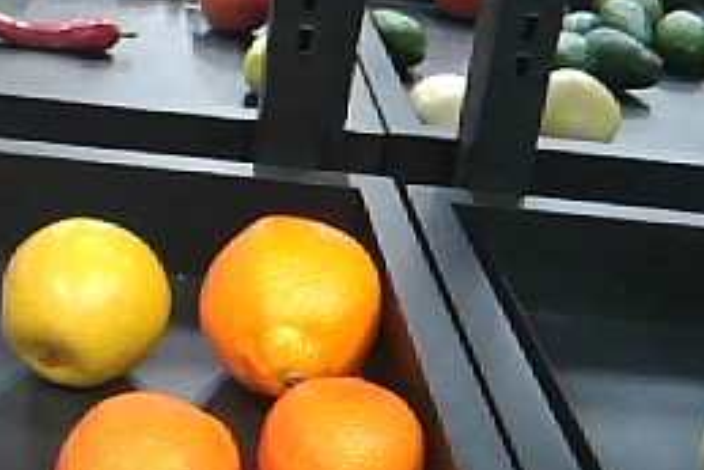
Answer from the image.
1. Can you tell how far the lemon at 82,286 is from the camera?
0.641 metres.
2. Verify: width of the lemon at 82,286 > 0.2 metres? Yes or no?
No.
